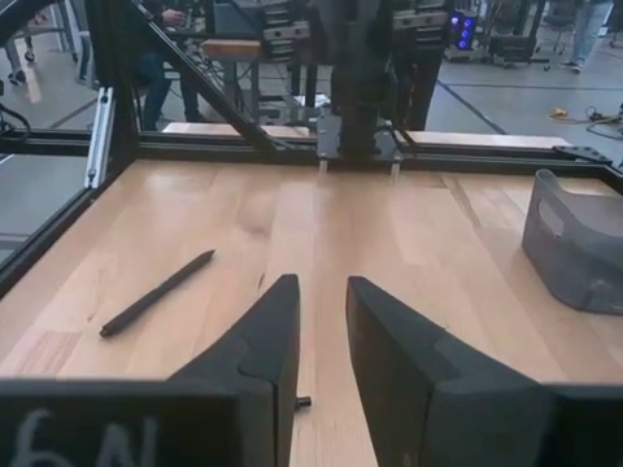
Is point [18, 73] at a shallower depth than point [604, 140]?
Nope.
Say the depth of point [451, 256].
Point [451, 256] lies at roughly 45.9 cm from the camera.
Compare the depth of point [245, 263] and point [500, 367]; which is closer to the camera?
Of point [245, 263] and point [500, 367], the lower depth value goes to point [500, 367].
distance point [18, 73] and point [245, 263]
The direct distance between point [18, 73] and point [245, 263] works out to 485.6 cm.
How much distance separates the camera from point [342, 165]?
Point [342, 165] sits 65.1 cm from the camera.
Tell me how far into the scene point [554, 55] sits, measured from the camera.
The depth of point [554, 55] is 509.8 cm.
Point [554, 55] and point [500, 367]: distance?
Measured point to point, point [554, 55] and point [500, 367] are 615.0 cm apart.
